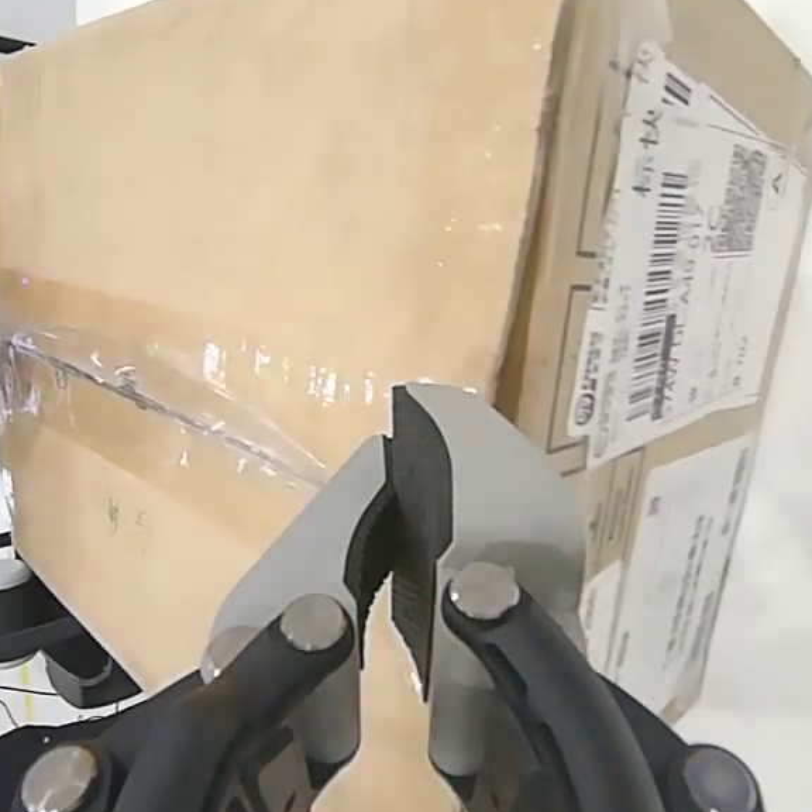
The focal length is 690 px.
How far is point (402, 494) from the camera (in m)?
0.10
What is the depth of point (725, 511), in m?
0.24
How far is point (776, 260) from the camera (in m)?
0.22
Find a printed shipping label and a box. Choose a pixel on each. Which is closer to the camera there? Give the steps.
Printed shipping label: pixel (705, 202), depth ~ 16.8 cm
Box: pixel (492, 140), depth ~ 12.2 cm
Depths: 12.2 < 16.8
Closer to the camera: box
